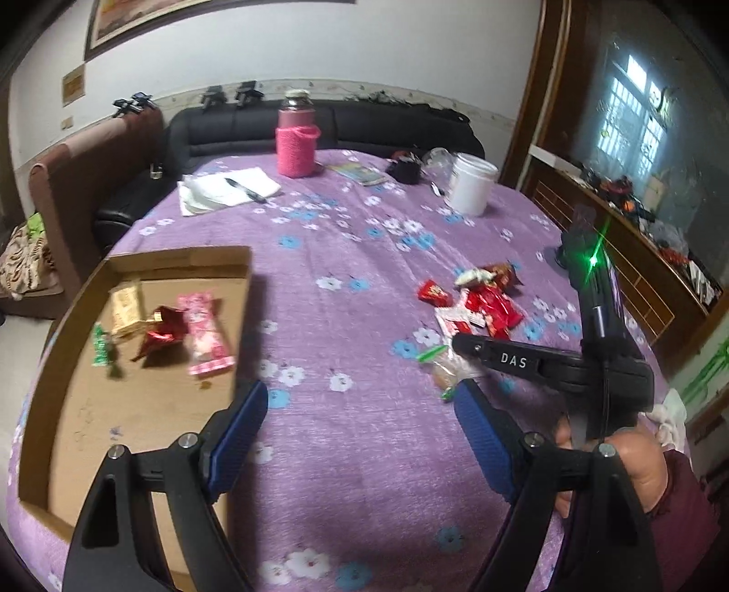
camera to the point at <135, 374> distance pls
(a) 7.1 in
(b) 3.4 in
Answer:
(a) 7.1 in
If I'm looking through this camera, how far away is the point at <512, 353>?
(a) 6.0 in
(b) 2.9 in
Answer:
(a) 6.0 in
Depth of the point at <166, 114> from the viewer?
(a) 92.6 in
(b) 43.9 in
Answer:
(b) 43.9 in
Which is further into the scene, the point at <324, 142> or the point at <317, 534>?
(a) the point at <317, 534>
(b) the point at <324, 142>
Answer:
(b) the point at <324, 142>
